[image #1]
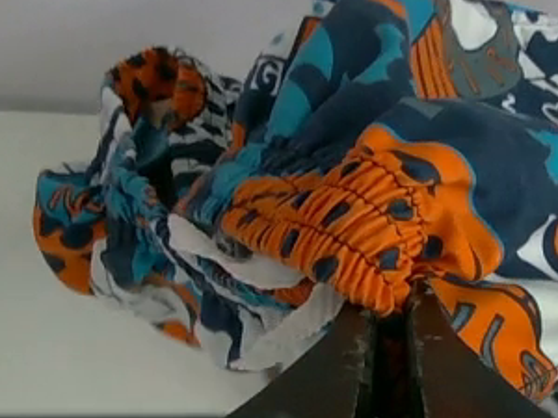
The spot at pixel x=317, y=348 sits 10.2cm from the camera.
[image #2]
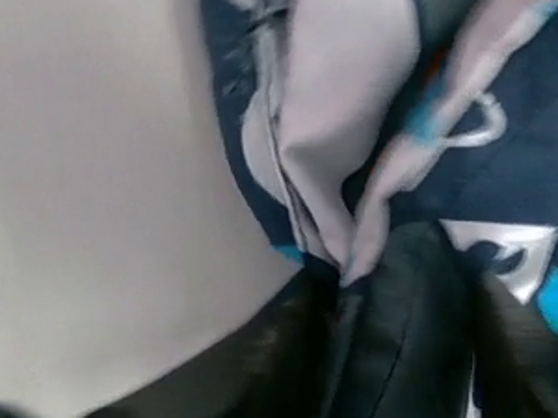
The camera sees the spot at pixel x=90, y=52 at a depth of 12.5cm.
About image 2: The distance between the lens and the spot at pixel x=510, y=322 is 10.5cm.
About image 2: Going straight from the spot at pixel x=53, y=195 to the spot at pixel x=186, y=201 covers 2.2cm.
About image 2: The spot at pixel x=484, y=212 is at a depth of 11.9cm.
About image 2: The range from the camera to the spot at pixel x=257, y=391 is 8.7cm.
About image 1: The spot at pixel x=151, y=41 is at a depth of 68.5cm.
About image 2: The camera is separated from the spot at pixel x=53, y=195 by 13.0cm.
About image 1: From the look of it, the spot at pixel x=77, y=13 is 62.8cm from the camera.
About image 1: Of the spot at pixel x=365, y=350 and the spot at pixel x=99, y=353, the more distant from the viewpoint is the spot at pixel x=99, y=353.
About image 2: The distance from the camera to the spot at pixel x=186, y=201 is 13.4cm.
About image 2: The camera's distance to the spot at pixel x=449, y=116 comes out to 11.7cm.
